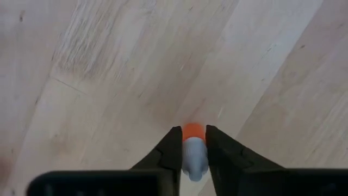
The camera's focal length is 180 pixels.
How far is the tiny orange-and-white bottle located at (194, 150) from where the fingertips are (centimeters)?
1.9

